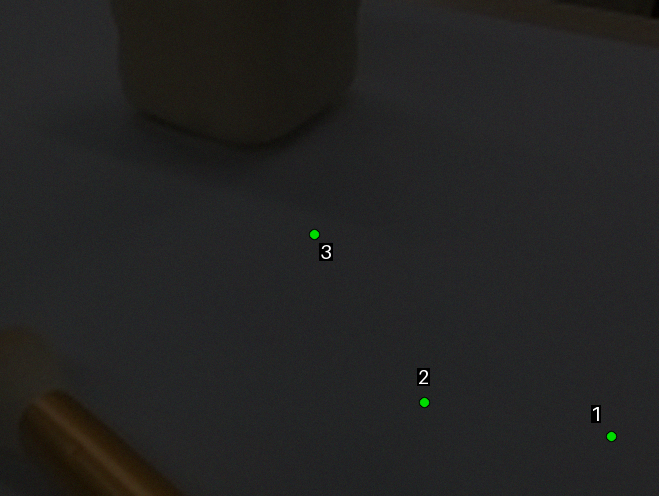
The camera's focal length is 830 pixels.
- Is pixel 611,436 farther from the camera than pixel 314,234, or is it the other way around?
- Pixel 314,234.
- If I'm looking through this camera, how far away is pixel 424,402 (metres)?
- About 0.217 m.
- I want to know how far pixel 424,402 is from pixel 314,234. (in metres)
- About 0.080 m.
